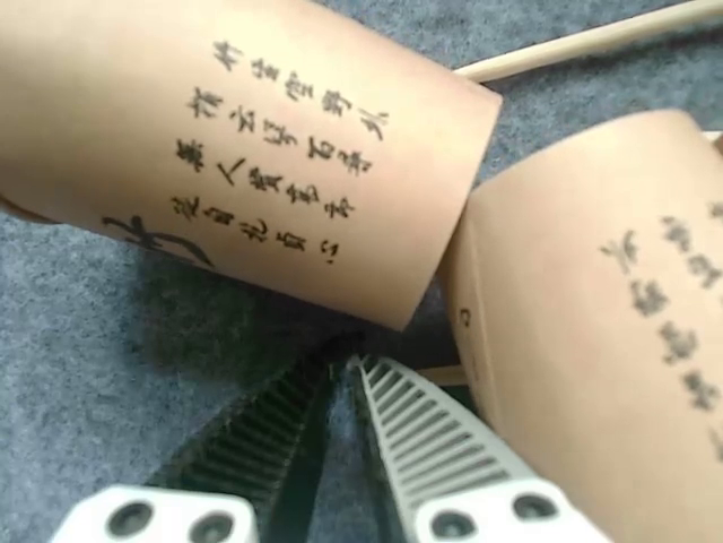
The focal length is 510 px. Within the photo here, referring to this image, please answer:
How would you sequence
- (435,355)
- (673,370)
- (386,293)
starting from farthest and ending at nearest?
(435,355) > (386,293) > (673,370)

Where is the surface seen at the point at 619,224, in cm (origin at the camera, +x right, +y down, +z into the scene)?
(3.8, -0.7, 7.5)

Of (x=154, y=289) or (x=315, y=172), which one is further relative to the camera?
(x=154, y=289)

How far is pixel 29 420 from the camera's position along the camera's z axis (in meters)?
0.149

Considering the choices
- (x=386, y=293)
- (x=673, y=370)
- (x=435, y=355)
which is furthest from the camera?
(x=435, y=355)

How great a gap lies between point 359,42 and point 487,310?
5.0cm

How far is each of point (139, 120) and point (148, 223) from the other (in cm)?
1.9

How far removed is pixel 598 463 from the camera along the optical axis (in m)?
0.071

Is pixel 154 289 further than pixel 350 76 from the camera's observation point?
Yes

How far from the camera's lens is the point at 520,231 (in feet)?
0.269

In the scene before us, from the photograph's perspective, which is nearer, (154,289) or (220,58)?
(220,58)

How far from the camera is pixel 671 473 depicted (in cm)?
6.5

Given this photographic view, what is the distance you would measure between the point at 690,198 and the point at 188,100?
3.01 inches

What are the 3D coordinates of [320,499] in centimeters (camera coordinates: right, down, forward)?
(-1.1, 6.0, 13.5)

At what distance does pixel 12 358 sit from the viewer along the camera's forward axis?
0.497 ft

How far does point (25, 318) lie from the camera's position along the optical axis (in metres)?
0.152

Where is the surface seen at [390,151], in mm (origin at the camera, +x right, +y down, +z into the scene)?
(5, -19, 81)

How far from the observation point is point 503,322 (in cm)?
8.4

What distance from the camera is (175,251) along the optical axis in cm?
9.6

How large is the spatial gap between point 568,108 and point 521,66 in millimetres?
17

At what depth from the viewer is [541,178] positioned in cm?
8.1

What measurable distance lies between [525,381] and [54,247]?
5.52 inches
